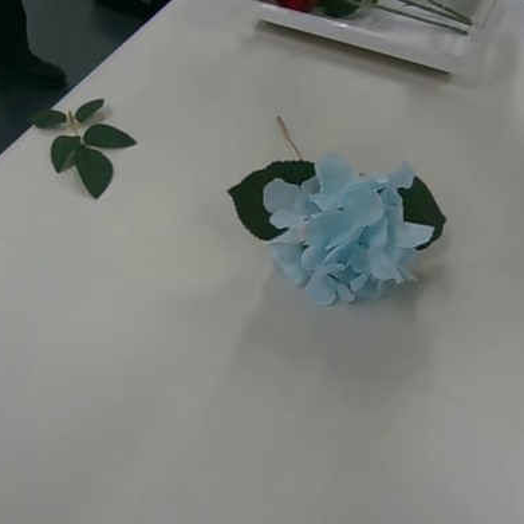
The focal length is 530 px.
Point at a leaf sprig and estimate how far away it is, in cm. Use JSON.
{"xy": [82, 144], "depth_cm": 59.0}
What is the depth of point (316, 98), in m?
0.698
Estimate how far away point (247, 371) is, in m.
0.447
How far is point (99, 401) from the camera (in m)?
0.417
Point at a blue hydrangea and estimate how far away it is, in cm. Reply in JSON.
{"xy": [337, 233], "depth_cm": 42.9}
